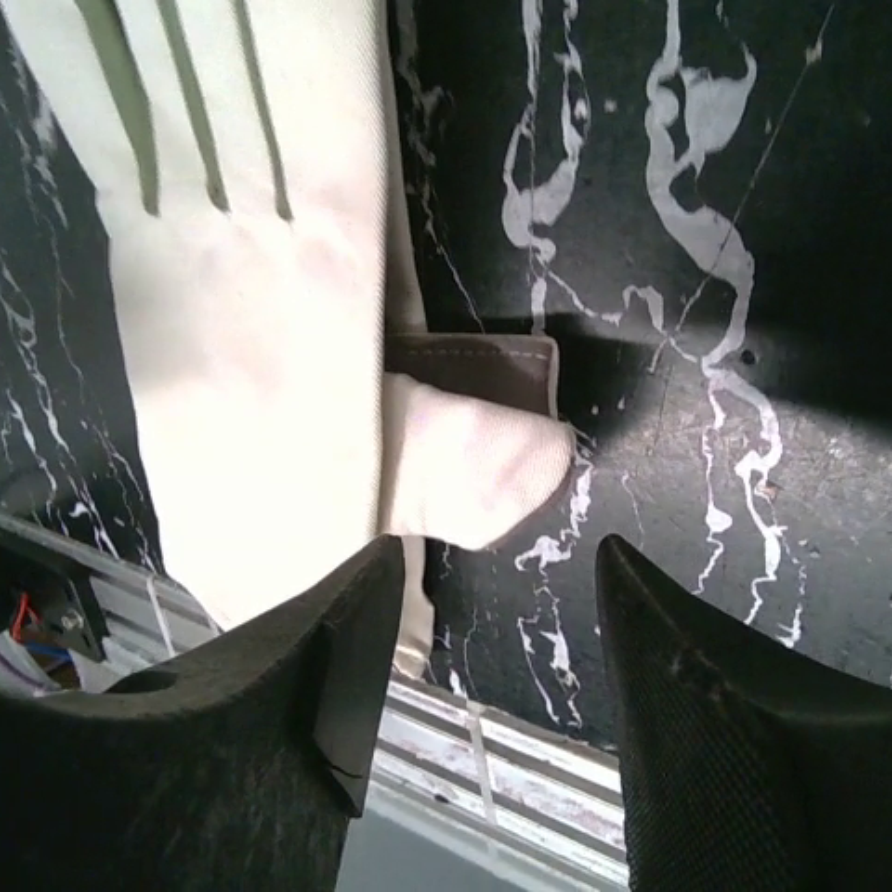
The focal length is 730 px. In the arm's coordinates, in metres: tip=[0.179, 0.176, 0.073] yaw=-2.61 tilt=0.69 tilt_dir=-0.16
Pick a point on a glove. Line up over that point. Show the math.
Glove: at (227, 125)
Where the gripper would land: (626, 443)
Offset right in the picture ≈ -0.101 m
Offset up in the picture ≈ 0.078 m
Picture right, in the arm's axes = (cos(yaw), sin(yaw)) = (cos(-2.61), sin(-2.61)) = (-0.862, -0.507)
Picture up, in the arm's axes = (-sin(yaw), cos(yaw)) = (0.507, -0.862)
Move = offset right × picture right + offset up × picture up = -0.101 × (-0.862, -0.507) + 0.078 × (0.507, -0.862) = (0.127, -0.016) m
Target = tip + move = (0.179, 0.176) + (0.127, -0.016) = (0.306, 0.160) m
Length of the move = √(0.127² + (-0.016)²) = 0.128 m
Lined up to begin with (within 0.02 m)? 0.128 ≥ 0.02, so no
